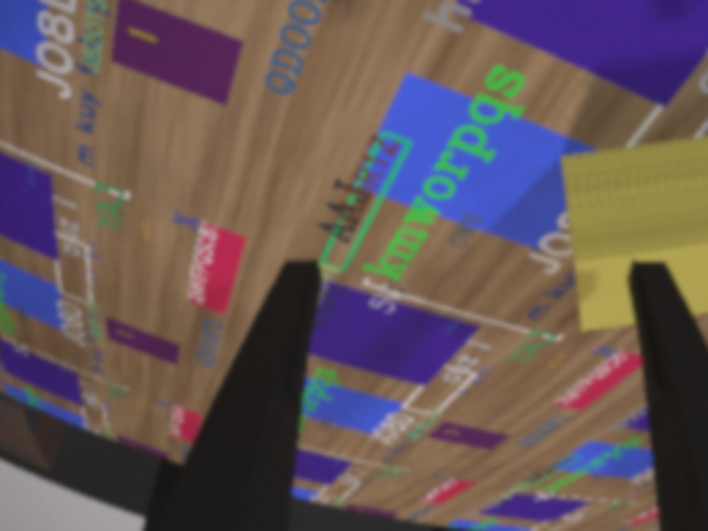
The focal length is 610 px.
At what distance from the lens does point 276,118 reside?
17.0 cm

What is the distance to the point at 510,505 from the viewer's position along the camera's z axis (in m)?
0.402

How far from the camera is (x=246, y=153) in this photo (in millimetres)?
183

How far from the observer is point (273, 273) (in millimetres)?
227

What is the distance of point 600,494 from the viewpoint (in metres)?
0.376

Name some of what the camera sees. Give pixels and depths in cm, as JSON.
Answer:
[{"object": "block", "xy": [665, 219], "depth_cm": 13.7}]

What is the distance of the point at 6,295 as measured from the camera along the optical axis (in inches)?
11.33

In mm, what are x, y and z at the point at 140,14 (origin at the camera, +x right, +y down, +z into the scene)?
(-60, -64, 151)

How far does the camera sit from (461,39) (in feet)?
0.462

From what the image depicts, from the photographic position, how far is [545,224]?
0.186 metres

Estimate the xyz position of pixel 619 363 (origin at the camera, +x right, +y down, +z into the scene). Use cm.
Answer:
(11.1, 4.5, 24.4)
